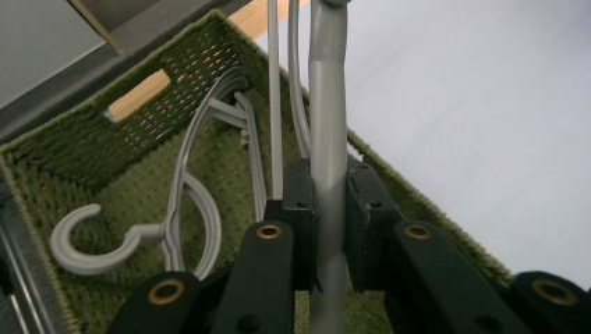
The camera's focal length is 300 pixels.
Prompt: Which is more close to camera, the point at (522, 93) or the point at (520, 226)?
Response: The point at (520, 226).

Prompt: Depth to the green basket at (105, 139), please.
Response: 34.6 centimeters.

